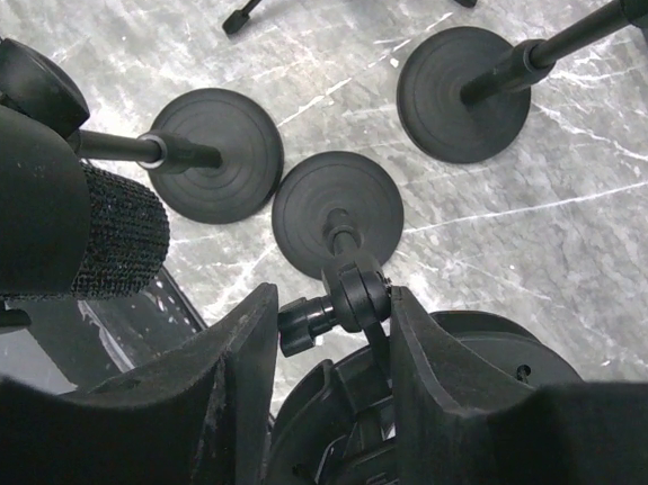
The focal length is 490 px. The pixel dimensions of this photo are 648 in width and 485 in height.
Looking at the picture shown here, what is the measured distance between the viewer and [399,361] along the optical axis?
106 mm

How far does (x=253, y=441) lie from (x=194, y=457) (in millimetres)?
39

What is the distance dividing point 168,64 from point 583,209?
1.214ft

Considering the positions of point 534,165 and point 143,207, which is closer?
point 143,207

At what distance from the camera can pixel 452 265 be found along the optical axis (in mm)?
421

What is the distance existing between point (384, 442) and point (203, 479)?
80 mm

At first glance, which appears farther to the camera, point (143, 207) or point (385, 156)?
point (385, 156)

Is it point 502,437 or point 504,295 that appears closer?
point 502,437

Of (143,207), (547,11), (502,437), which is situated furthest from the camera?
(547,11)

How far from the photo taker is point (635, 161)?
15.94 inches

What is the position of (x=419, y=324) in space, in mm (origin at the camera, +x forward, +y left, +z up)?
(106, -21, -18)

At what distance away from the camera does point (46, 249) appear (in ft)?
0.34

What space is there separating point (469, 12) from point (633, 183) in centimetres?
20.5

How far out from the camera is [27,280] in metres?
0.10

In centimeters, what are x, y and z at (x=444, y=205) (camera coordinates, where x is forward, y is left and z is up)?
(41.3, -10.4, 3.2)

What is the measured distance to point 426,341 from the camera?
96 mm

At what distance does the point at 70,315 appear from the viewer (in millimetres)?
425

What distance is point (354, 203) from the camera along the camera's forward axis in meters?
0.40

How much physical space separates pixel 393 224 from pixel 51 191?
0.32 meters

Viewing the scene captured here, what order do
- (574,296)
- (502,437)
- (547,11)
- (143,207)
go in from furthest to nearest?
(574,296) > (547,11) > (143,207) > (502,437)

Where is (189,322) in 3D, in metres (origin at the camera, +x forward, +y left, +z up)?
(0.431, 0.115, -0.069)

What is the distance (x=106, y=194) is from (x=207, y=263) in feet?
0.98

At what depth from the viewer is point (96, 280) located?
0.13 metres
